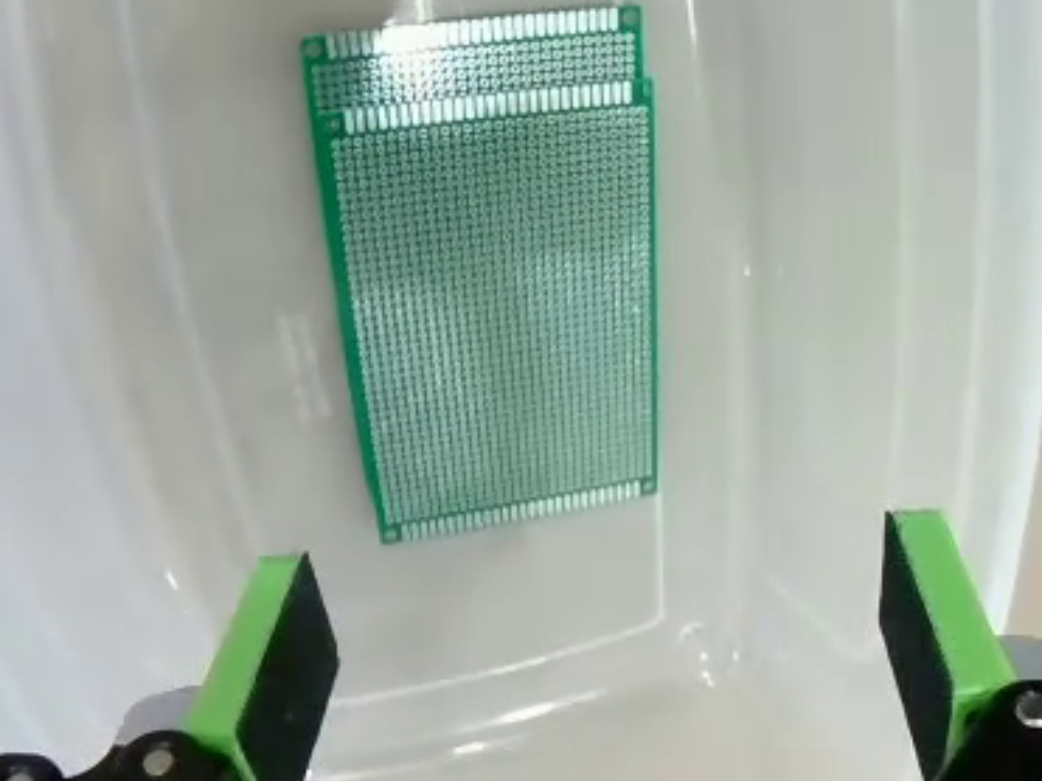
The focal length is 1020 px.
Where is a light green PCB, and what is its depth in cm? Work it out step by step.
Location: (481, 167)
Endpoints: (339, 292), (653, 251)
Size in pixels = √((653 - 339)² + (292 - 251)²) = 317 px
Physical size ≈ 8.2 cm
Distance = focal length · physical size / size in pixels = 1020 · 8.2 / 317 = 26.4 cm
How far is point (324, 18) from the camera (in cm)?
22.5
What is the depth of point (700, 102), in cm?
25.7
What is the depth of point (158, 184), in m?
0.23
